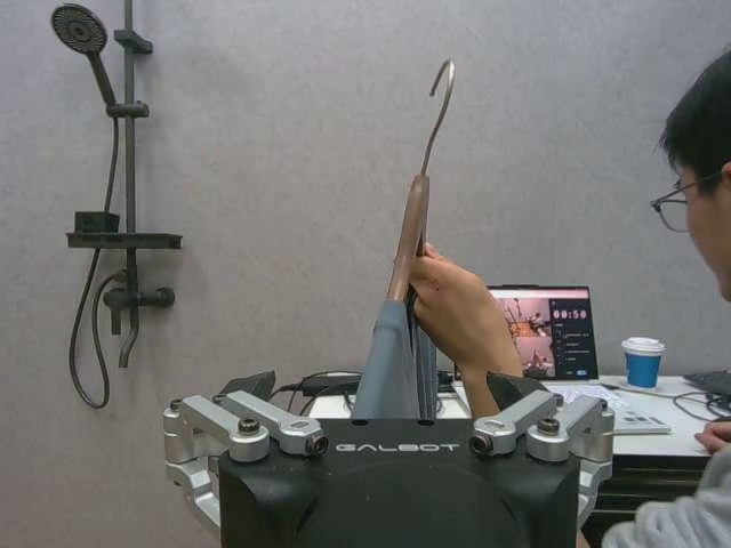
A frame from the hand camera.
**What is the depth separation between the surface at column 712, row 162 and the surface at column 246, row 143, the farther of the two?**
about 85 cm

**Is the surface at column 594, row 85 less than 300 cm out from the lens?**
yes

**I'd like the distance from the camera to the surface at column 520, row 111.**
about 124 cm

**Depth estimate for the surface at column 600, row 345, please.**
about 126 cm

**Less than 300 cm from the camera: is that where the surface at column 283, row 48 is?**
yes

